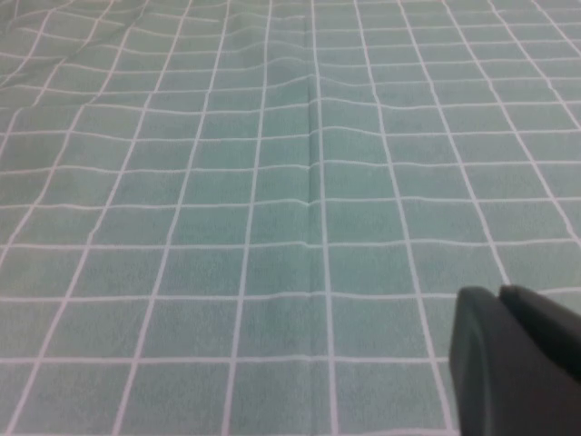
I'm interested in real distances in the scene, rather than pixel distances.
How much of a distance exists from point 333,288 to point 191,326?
0.249 feet

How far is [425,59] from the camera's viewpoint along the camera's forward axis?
0.485 metres

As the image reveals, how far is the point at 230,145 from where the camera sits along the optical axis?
1.300 ft

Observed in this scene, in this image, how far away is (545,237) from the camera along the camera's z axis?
1.023 feet

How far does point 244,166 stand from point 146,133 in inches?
3.54

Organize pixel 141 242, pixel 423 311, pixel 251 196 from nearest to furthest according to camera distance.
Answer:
pixel 423 311
pixel 141 242
pixel 251 196

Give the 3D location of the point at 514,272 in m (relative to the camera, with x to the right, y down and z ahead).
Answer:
(0.122, 0.025, 0.293)

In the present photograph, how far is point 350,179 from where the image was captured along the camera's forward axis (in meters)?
0.359

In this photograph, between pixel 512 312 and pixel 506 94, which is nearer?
pixel 512 312

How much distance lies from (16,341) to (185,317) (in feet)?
0.269

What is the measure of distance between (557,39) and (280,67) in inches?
10.07

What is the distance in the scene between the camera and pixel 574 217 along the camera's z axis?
324 millimetres

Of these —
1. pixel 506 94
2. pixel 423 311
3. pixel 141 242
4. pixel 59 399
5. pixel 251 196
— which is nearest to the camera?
pixel 59 399

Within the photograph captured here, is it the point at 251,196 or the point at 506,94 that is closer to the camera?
the point at 251,196

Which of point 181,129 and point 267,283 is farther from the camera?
point 181,129

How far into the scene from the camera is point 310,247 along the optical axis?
0.313 metres

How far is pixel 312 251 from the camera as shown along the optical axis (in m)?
0.311

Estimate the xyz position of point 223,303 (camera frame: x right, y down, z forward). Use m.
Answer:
(-0.031, 0.041, 0.284)

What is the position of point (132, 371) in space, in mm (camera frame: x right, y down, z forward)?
(-69, 69, 255)

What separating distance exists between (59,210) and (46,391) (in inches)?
5.30

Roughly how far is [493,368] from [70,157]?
377mm

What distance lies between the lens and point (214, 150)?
1.289 feet

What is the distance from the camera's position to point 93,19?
585 mm
